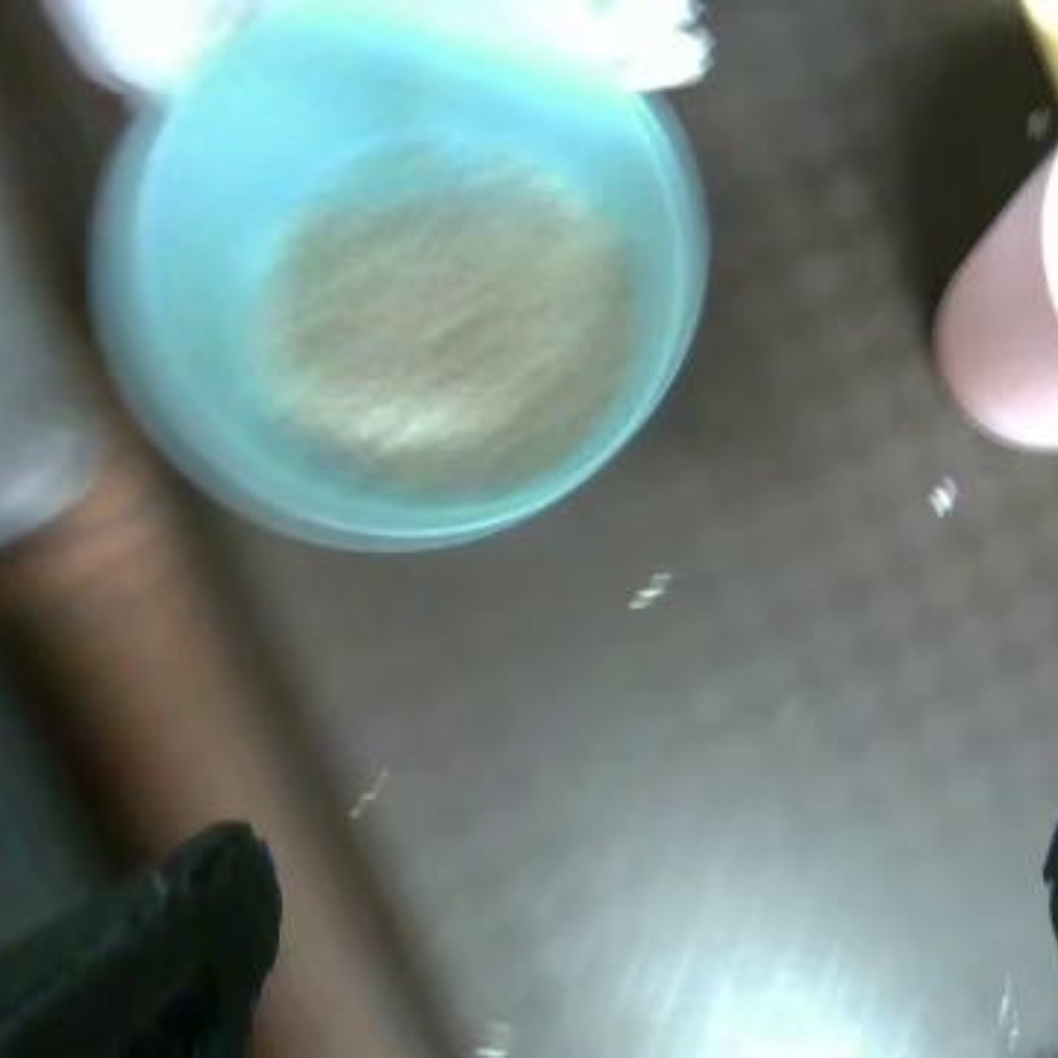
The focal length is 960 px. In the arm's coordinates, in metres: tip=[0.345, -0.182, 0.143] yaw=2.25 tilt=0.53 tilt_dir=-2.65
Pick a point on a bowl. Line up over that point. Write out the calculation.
Bowl: pixel (333, 89)
Going straight down, the gripper lands at: (585, 701)
Offset right in the picture ~ -0.060 m
Offset up in the picture ~ 0.139 m
Picture right, in the arm's axes = (cos(yaw), sin(yaw)) = (cos(2.25), sin(2.25)) = (-0.628, 0.778)
Picture up, in the arm's axes = (-sin(yaw), cos(yaw)) = (-0.778, -0.628)
Move = offset right * picture right + offset up * picture up = -0.060 * (-0.628, 0.778) + 0.139 * (-0.778, -0.628) = (-0.070, -0.134) m
Goal = tip + move = (0.345, -0.182) + (-0.070, -0.134) = (0.275, -0.316) m
Length of the move = sqrt((-0.070)**2 + (-0.134)**2) = 0.151 m
Lined up to begin with (within 0.02 m)? 0.151 >= 0.02, so no
